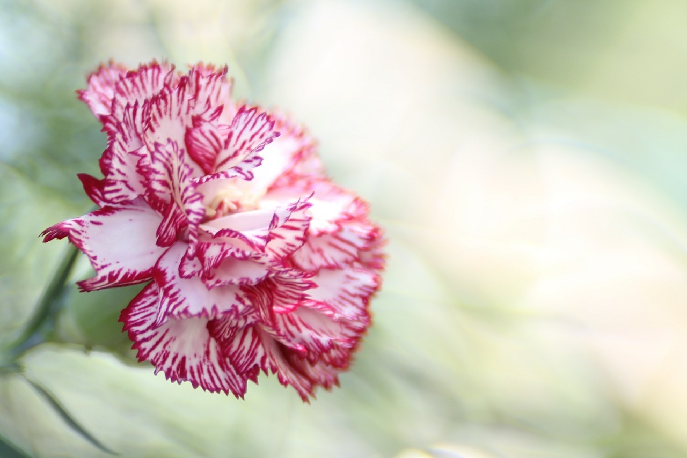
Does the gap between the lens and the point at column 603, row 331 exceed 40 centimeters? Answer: no
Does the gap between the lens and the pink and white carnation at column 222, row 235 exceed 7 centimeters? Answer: yes
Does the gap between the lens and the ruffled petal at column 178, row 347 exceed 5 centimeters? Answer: yes
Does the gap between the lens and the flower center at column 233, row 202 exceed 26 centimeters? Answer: no
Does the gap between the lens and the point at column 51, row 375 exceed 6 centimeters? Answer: yes
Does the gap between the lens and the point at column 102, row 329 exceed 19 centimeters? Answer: no
